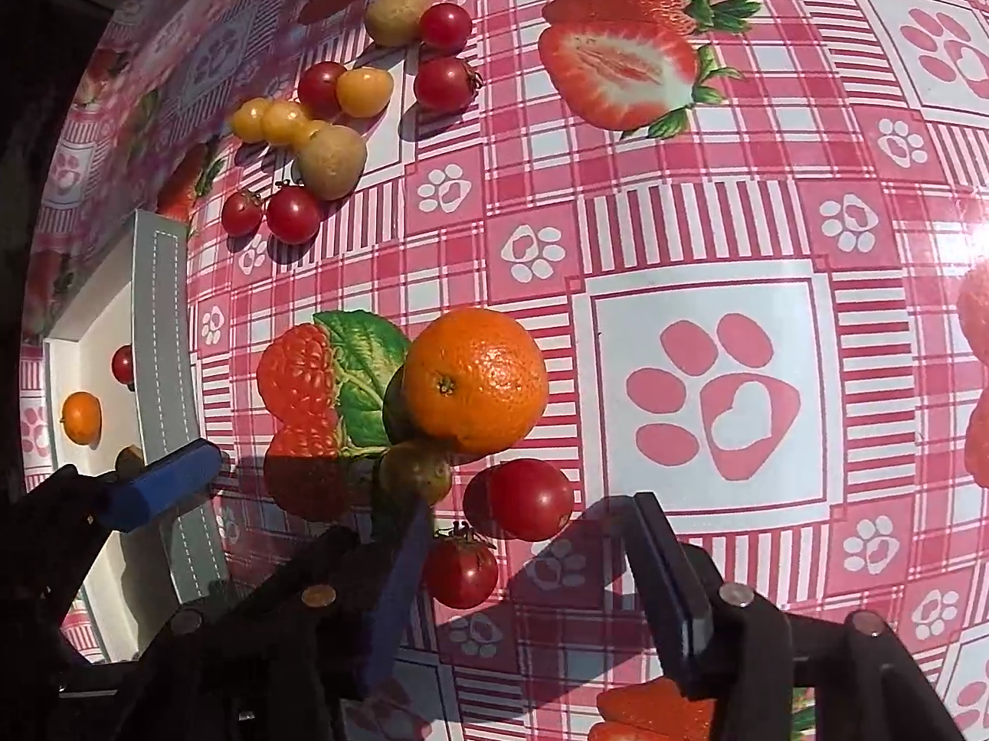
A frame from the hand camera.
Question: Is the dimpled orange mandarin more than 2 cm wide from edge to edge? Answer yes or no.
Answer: yes

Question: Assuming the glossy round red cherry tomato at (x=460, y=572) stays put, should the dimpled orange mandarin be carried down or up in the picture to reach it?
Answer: down

